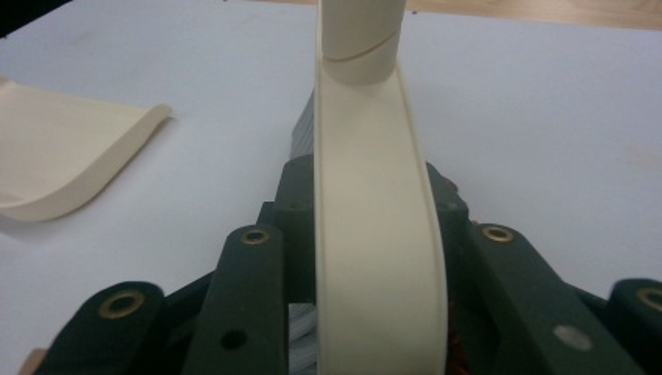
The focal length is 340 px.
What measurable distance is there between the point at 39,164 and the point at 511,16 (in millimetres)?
392

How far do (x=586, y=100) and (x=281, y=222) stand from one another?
0.706ft

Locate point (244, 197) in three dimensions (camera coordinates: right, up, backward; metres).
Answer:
(-0.046, -0.006, -0.182)

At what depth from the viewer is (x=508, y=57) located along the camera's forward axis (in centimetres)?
24.1

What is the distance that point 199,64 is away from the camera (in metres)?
0.277

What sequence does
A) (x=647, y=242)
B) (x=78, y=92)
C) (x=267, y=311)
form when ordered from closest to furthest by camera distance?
(x=267, y=311)
(x=647, y=242)
(x=78, y=92)

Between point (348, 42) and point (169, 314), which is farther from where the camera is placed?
point (348, 42)

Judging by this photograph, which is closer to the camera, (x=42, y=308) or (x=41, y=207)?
(x=42, y=308)

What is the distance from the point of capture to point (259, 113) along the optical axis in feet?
0.747

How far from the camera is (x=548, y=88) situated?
0.702ft

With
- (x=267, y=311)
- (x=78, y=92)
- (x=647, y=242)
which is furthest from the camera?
(x=78, y=92)

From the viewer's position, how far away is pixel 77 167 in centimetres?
20.8

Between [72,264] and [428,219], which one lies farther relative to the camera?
[72,264]

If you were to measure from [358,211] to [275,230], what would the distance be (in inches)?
0.76

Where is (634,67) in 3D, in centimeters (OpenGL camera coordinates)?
(19.7, 7.7, -21.9)

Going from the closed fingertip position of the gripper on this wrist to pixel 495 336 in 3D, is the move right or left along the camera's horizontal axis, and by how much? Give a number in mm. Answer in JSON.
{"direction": "right", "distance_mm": 22}

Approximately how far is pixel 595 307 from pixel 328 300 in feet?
0.168

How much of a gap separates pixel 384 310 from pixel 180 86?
0.250 m

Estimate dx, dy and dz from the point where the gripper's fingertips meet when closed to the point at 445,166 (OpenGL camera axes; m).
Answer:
(0.053, 0.018, -0.069)

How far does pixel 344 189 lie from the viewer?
7.7 cm

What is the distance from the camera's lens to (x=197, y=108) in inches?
9.39

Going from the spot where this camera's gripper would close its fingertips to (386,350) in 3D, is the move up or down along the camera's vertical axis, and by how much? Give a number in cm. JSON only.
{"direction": "down", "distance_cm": 2.5}

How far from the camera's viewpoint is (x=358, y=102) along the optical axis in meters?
0.091

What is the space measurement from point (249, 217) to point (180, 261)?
3.8 cm

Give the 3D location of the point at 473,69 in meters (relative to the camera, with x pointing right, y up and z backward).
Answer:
(0.100, 0.082, -0.235)

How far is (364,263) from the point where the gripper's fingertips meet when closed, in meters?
0.044

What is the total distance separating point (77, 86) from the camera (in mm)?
274
